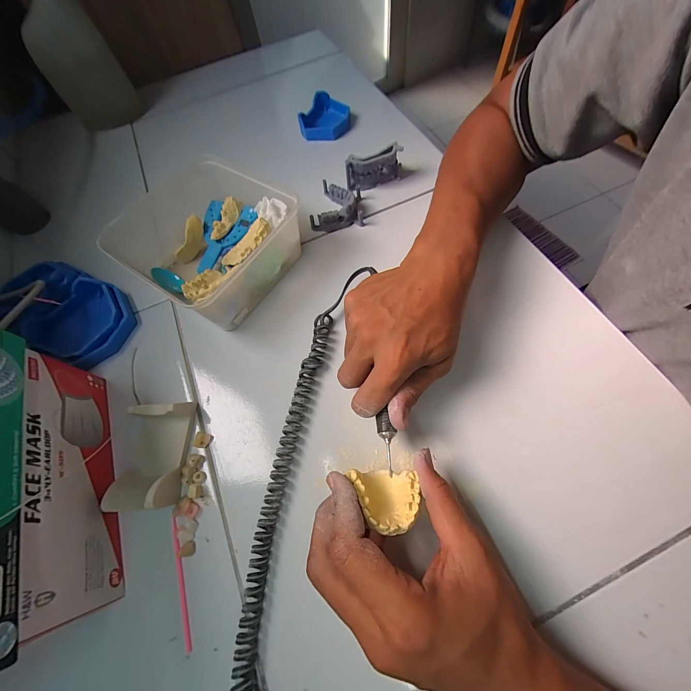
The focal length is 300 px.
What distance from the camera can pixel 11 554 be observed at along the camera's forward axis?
17.6 centimetres

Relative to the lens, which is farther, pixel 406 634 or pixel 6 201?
pixel 6 201

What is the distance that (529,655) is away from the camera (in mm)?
164

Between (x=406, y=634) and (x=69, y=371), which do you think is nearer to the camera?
(x=406, y=634)

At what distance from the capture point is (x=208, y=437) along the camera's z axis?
0.938 feet

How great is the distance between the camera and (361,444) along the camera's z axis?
0.273 meters

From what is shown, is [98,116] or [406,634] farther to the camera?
[98,116]

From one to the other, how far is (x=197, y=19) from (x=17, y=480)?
686 millimetres

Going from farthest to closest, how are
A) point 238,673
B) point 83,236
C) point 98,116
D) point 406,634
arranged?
point 98,116
point 83,236
point 238,673
point 406,634

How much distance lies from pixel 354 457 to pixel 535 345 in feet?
0.686

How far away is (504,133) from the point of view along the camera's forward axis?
11.89 inches

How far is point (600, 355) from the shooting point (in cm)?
28.7

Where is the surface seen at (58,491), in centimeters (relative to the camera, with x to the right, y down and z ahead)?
(-20.8, 10.6, 22.0)

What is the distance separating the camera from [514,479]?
0.253 metres

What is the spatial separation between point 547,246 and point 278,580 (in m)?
1.396

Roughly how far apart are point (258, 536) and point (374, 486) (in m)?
0.102

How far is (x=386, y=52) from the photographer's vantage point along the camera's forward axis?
67.59 inches

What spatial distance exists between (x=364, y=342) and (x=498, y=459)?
6.14 inches

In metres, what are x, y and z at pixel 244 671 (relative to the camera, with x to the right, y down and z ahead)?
(-0.069, 0.223, 0.208)

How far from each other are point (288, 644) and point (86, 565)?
0.157 meters

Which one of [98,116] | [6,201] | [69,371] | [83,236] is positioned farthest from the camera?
[98,116]

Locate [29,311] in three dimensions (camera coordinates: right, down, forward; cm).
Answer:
(-33.4, -3.6, 32.0)

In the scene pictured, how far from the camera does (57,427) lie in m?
0.241
